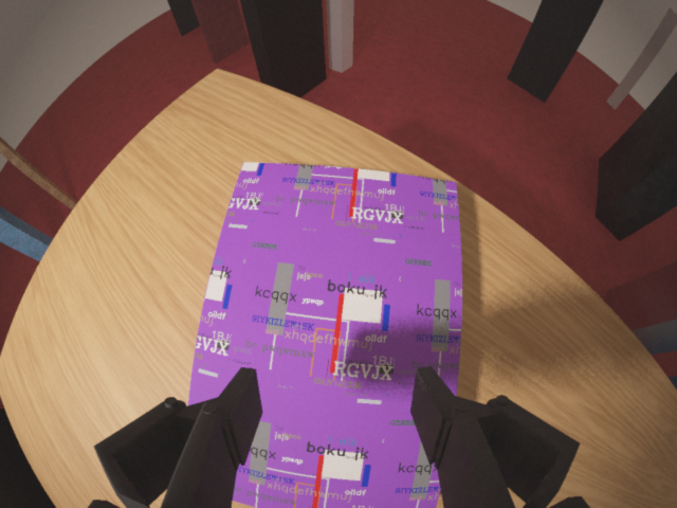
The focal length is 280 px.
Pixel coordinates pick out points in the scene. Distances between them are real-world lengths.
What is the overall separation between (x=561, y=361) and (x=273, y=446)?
22.4 centimetres

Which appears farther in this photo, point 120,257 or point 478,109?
point 478,109

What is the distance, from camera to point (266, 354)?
14.9 cm

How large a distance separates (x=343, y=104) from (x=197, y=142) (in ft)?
4.21

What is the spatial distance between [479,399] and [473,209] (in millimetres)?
149

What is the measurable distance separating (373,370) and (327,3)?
1.62 metres

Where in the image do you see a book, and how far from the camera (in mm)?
(333,329), 154 mm

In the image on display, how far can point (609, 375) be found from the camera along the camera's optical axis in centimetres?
15.2

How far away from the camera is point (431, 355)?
14.7 centimetres

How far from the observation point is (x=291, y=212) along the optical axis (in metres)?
0.18

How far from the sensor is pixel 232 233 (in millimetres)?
175

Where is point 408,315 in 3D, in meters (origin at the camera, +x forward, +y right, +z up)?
(0.156, 0.041, -0.036)

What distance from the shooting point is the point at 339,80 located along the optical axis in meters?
1.40

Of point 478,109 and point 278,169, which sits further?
point 478,109

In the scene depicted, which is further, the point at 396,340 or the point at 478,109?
the point at 478,109

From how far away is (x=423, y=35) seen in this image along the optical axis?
5.419ft

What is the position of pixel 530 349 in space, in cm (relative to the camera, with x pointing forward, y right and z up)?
(16.9, 14.8, -7.4)

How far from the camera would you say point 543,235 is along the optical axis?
3.438 ft
